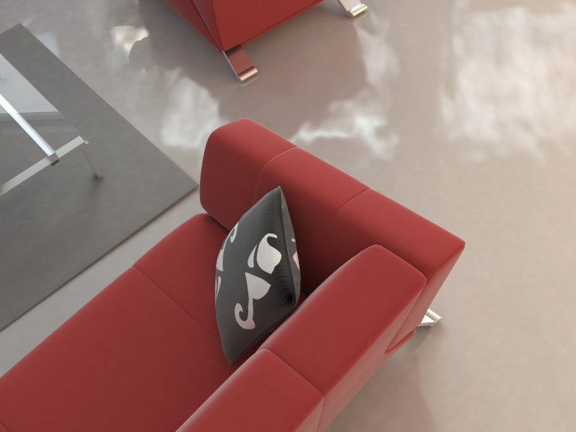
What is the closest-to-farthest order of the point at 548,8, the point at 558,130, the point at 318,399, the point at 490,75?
the point at 318,399, the point at 558,130, the point at 490,75, the point at 548,8

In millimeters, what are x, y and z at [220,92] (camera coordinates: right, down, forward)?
(-330, -607, 3377)

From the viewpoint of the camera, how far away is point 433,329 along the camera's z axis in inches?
98.6

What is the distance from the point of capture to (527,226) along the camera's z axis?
2.71 m

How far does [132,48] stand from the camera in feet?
12.0

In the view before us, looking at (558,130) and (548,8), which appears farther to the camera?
(548,8)

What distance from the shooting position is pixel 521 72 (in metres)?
3.21

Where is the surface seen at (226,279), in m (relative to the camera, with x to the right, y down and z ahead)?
(-0.18, 0.19, 2.09)

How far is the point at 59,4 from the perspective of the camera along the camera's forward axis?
3971 mm

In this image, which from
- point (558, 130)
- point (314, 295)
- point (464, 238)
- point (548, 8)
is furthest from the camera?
point (548, 8)

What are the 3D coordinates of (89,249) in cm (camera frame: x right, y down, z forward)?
(-82, 14, 290)

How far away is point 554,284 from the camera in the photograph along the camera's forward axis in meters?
2.55

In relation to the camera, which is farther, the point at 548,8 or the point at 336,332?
the point at 548,8

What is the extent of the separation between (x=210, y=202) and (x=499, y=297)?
112 centimetres

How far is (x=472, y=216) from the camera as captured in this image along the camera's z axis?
2.77 metres

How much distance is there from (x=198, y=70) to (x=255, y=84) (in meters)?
0.33

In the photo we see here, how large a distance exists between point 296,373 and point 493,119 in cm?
183

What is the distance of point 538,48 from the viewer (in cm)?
329

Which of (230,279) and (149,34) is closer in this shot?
(230,279)

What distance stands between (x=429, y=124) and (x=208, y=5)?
45.0 inches

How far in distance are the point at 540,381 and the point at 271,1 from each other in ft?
6.90

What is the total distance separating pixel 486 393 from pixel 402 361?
30cm

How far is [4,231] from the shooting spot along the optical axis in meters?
3.01
